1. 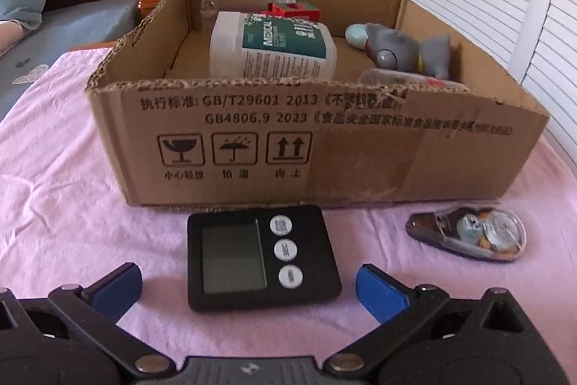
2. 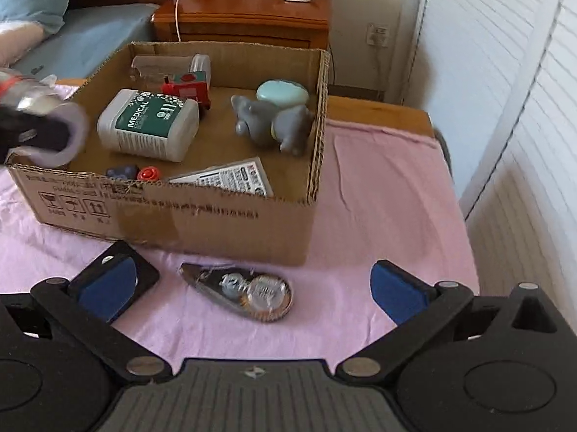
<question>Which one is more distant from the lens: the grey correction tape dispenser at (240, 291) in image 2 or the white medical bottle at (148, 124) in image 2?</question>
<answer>The white medical bottle.</answer>
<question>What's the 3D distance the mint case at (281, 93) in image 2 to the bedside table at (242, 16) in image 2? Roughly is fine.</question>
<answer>Around 22 inches.</answer>
